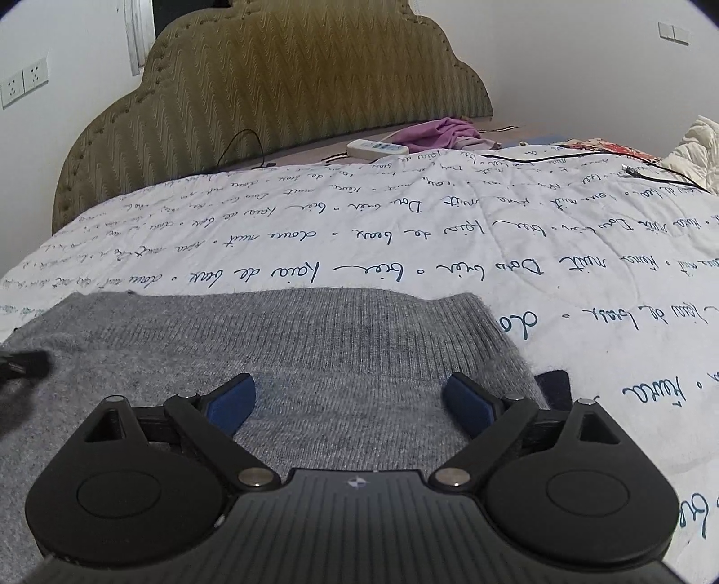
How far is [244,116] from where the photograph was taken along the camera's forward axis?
885 mm

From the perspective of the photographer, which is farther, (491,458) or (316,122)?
(316,122)

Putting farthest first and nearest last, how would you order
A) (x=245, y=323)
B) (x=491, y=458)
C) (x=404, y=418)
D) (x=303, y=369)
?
(x=245, y=323)
(x=303, y=369)
(x=404, y=418)
(x=491, y=458)

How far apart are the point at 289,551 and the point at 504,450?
53mm

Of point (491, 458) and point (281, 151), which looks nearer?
point (491, 458)

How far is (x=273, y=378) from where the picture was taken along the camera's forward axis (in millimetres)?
156

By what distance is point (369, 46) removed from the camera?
1.05 m

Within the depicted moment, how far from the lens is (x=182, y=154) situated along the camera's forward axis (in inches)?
31.95

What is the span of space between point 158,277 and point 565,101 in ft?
6.78

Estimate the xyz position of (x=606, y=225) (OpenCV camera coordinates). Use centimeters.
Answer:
(25.0, -7.7, 25.5)

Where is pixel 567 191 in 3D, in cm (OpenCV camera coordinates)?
(26.4, -13.8, 33.5)

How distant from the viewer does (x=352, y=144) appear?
2.566 ft

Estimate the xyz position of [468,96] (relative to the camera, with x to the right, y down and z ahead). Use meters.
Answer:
(0.664, -1.190, 1.580)

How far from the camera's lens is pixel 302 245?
281 mm

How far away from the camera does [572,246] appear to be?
23.1 centimetres

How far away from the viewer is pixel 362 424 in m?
0.13

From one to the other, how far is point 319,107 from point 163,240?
37.24 inches

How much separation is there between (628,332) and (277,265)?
0.25 m

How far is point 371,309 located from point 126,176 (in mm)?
914

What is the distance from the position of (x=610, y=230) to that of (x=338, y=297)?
0.27 metres

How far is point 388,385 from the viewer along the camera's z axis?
0.15m

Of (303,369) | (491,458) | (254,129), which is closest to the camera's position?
(491,458)

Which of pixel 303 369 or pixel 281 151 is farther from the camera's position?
pixel 281 151
